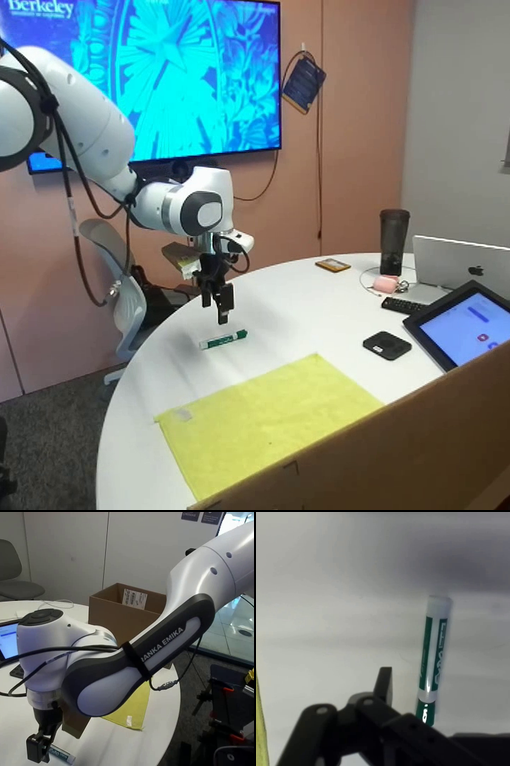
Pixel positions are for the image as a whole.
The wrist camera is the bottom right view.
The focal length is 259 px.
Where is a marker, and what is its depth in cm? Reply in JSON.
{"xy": [431, 660], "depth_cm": 23.9}
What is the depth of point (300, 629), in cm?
22.6
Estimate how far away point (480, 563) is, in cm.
21.6
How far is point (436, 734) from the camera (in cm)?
8.8
